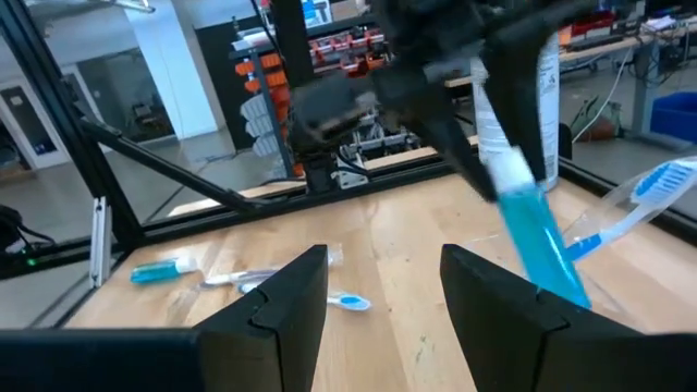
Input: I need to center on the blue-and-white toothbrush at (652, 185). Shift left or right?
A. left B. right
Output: B
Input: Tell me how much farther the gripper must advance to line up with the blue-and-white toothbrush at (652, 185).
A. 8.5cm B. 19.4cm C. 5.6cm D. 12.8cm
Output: A
